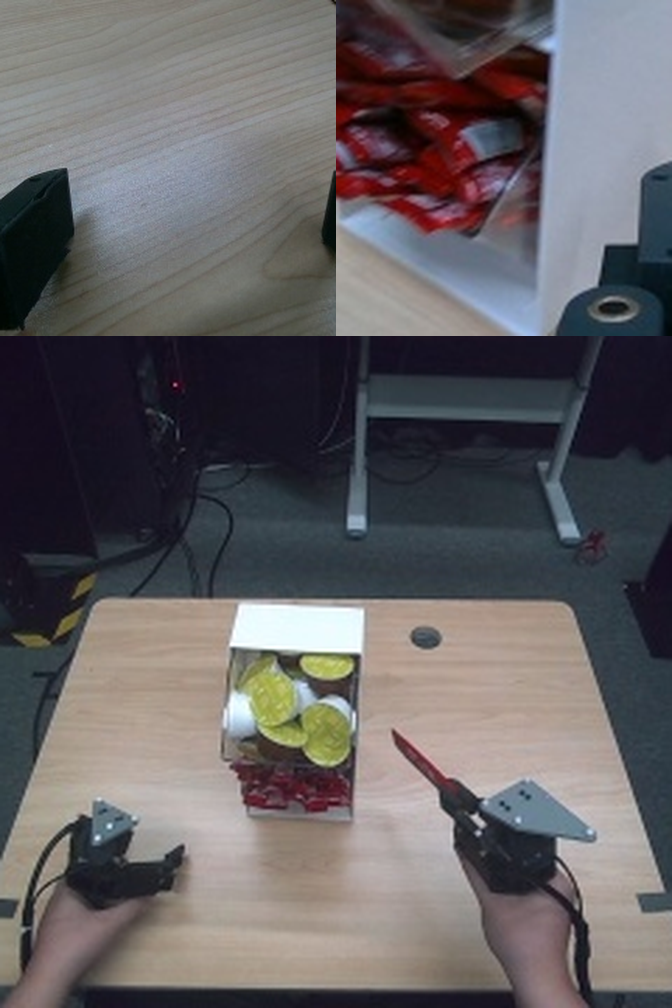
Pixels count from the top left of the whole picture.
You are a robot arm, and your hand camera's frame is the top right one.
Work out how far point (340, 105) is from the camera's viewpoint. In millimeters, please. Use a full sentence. The camera is separated from point (340, 105) by 234 mm.
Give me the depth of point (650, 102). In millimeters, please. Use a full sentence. Relative to the camera, point (650, 102) sits at a depth of 260 mm.
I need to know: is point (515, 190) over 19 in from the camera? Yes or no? no
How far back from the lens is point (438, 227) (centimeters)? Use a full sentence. Point (438, 227) sits 20.8 cm from the camera.
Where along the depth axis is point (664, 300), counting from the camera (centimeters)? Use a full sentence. Point (664, 300) sits 7.5 cm from the camera.
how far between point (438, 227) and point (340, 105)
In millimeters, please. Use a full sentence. Point (438, 227) and point (340, 105) sit about 59 mm from each other.
